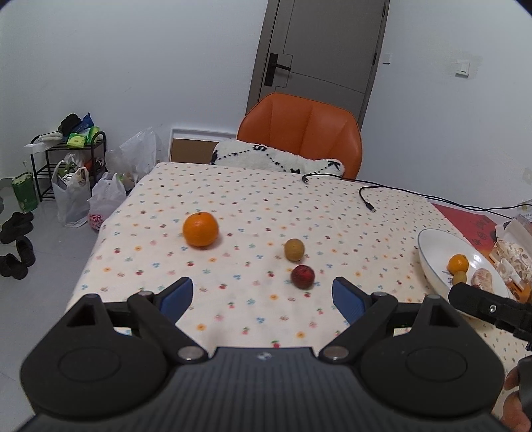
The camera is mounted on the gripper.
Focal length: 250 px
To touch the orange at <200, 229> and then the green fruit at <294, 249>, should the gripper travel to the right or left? right
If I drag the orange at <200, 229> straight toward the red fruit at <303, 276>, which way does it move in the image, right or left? right
